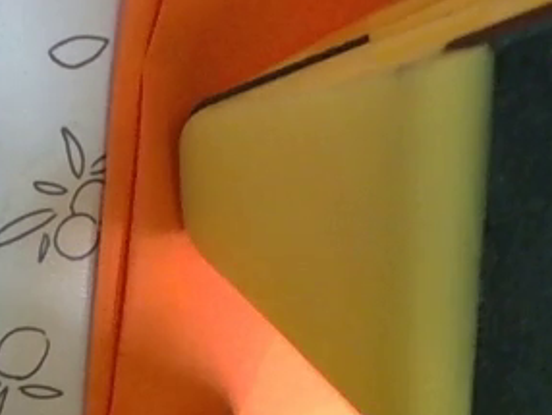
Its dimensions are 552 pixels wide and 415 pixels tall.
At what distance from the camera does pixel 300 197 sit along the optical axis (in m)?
0.066

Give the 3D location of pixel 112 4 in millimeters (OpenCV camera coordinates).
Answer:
(-17, -21, 75)

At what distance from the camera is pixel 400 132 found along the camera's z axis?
5.4 centimetres

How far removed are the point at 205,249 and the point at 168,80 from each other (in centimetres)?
1.9

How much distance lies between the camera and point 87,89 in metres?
0.075

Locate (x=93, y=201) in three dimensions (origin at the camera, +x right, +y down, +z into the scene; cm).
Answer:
(-1.9, -0.1, 7.7)

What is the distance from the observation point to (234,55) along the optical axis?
0.085 meters

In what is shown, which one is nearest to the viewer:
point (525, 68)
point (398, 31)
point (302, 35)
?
point (525, 68)

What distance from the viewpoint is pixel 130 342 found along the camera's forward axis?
8.3 cm

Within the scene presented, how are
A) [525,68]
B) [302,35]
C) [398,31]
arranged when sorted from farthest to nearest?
[302,35] > [398,31] > [525,68]

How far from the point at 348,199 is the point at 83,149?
3.0 cm

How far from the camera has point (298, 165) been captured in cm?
6.5

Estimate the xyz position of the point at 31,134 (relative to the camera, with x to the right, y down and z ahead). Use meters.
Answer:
(-0.024, -0.007, 0.071)

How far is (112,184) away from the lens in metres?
0.078

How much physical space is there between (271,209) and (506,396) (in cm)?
2.6

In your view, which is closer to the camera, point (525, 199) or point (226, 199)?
point (525, 199)

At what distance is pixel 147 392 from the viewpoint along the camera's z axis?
8.6 centimetres

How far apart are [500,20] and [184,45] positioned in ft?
0.121

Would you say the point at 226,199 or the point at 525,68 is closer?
the point at 525,68

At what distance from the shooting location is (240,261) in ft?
0.249

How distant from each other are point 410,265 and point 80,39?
40mm

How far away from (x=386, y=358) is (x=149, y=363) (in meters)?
0.034
